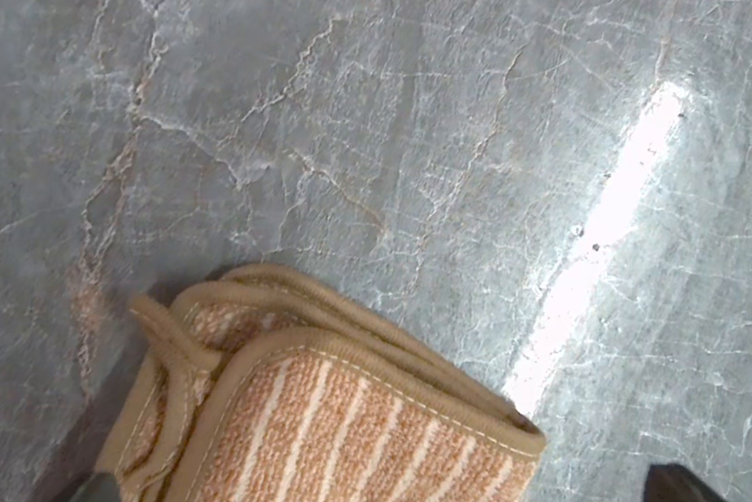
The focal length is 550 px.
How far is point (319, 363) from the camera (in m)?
0.173
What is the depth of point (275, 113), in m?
0.193
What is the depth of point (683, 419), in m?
0.215
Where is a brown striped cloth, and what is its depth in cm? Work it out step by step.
Position in the image: (319, 467)
Edges: (99, 468), (530, 477)
Size in the image = √((530 − 99)² + (477 − 468)²) = 431 px
Physical size ≈ 13.7 cm
Distance from the camera = focal length × physical size / size in the image = 550 × 13.7 / 431 = 17.5 cm
